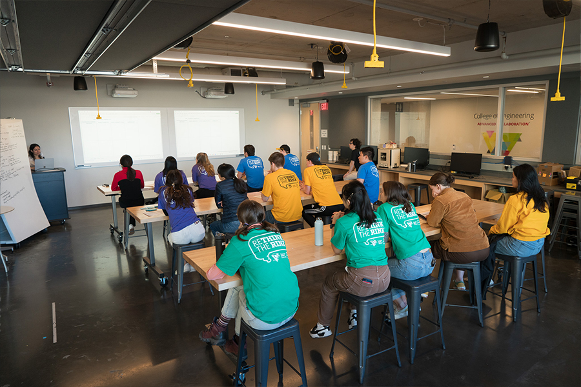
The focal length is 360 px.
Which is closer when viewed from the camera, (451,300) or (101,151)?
(451,300)

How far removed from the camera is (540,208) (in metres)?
3.15

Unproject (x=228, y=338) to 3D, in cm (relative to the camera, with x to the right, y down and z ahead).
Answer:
(-48, 113, 284)

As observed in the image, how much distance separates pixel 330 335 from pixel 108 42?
315 cm

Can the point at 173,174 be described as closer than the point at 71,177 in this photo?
Yes

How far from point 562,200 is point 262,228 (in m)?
4.58

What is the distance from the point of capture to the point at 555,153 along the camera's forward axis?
18.2 ft

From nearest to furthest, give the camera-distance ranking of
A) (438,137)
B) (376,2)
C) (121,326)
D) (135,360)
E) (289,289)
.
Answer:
(289,289) < (135,360) < (121,326) < (376,2) < (438,137)

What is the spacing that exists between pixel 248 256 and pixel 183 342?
4.34ft

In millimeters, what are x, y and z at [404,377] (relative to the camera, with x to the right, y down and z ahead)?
(784, 1268, 2502)

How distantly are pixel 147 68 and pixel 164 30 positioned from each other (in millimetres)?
5639

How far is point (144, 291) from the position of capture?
12.9 ft

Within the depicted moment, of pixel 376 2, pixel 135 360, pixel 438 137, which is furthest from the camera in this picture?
pixel 438 137

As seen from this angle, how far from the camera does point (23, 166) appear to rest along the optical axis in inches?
229

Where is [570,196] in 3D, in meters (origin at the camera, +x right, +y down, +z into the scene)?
(3.67, 0.04, 4.76)

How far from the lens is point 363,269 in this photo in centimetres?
248

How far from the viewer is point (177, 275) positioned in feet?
12.0

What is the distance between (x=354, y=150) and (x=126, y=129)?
519 centimetres

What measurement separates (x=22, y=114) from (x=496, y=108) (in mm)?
9082

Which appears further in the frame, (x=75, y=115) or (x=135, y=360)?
(x=75, y=115)

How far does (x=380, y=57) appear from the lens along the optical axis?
738 cm

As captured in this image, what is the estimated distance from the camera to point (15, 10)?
2260 mm

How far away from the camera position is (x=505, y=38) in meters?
5.35
